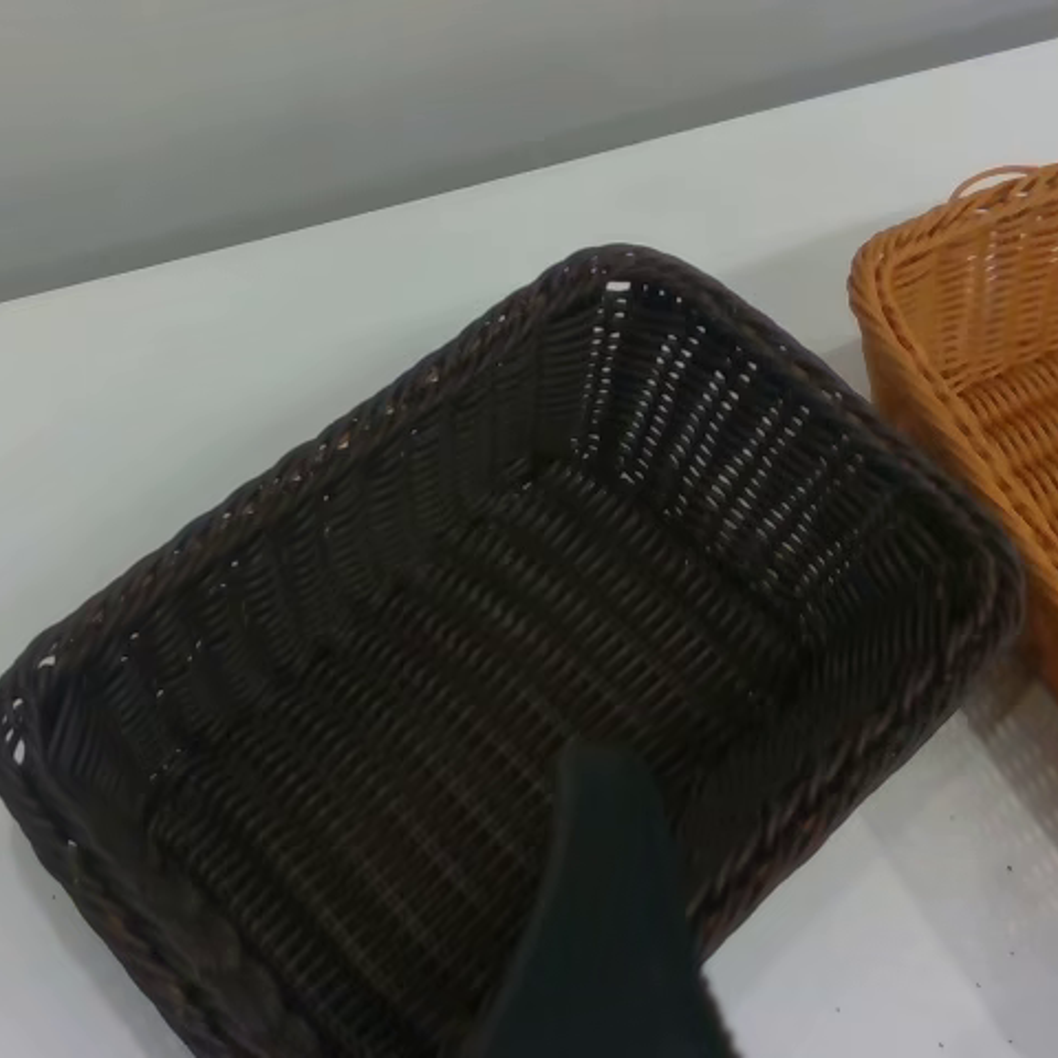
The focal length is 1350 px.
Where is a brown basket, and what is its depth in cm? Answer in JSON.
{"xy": [616, 523], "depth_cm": 55.1}
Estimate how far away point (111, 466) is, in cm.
57.8
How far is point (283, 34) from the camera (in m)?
0.639
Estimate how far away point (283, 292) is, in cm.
62.9
